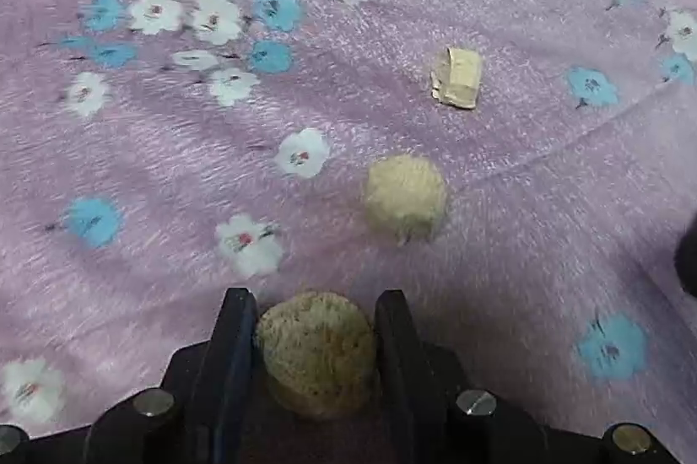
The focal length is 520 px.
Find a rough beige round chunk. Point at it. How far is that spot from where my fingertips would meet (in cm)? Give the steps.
Where the fingertips would meet: at (314, 305), depth: about 13.1 cm
Rough beige round chunk: at (318, 347), depth: about 10.4 cm
Ahead = object depth - fingertip depth = 10.4 - 13.1 = -2.7 cm
Right of the fingertips: about 0.1 cm
Down from the fingertips: about 0.2 cm
Distance = sqrt(ahead^2 + right^2 + down^2) = sqrt((-2.7)^2 + 0.1^2 + 0.2^2) = 2.7 cm
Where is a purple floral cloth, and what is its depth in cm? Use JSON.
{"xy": [93, 89], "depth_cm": 17.9}
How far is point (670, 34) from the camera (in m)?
0.196
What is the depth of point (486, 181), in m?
0.155
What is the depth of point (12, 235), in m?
0.141
